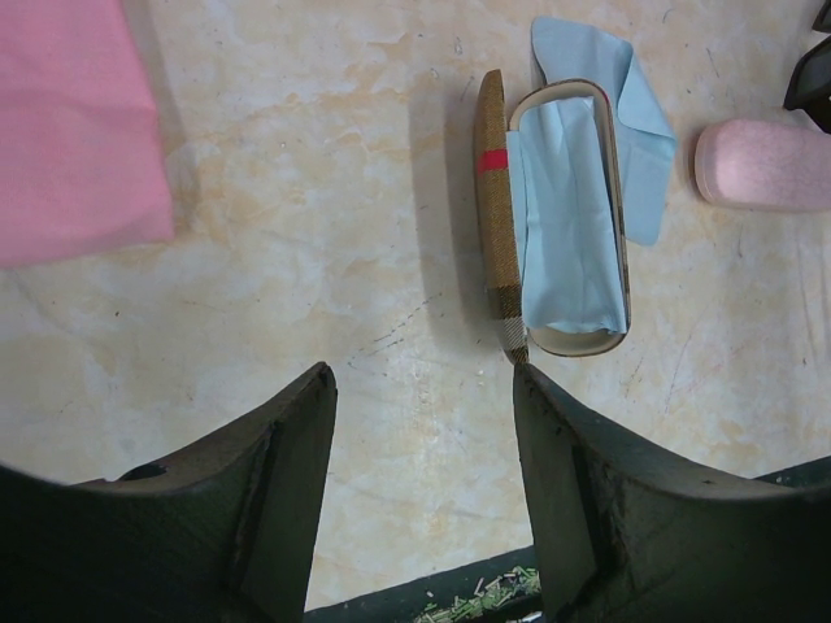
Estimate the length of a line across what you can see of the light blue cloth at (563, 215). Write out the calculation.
True size ≈ 13.4 cm
Endpoints: (552, 101), (576, 332)
Size in the image = √((576 − 552)² + (332 − 101)²) = 232 px
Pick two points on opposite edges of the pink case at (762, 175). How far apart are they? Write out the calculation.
True size ≈ 6.0 cm
Endpoints: (761, 208), (766, 122)
Size in the image = √((766 − 761)² + (208 − 122)²) = 86 px
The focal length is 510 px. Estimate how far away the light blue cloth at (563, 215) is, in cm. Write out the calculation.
Depth = focal length × true size / size in the image = 510 × 13.4 / 232 = 29.5 cm
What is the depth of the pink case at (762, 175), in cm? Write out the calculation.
Depth = focal length × true size / size in the image = 510 × 6.0 / 86 = 35.6 cm
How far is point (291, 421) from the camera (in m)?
0.102
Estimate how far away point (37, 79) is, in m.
0.208
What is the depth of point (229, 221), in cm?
25.1
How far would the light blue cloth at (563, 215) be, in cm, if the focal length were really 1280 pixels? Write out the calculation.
Depth = focal length × true size / size in the image = 1280 × 13.4 / 232 = 73.9 cm
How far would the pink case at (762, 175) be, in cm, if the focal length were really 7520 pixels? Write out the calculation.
Depth = focal length × true size / size in the image = 7520 × 6.0 / 86 = 524.7 cm
